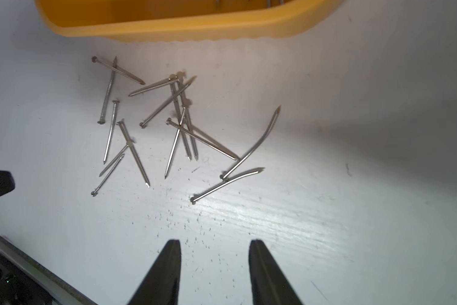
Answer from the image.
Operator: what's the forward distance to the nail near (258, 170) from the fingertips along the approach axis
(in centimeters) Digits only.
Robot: 7.3
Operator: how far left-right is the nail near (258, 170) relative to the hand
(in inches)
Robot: right by 1.4
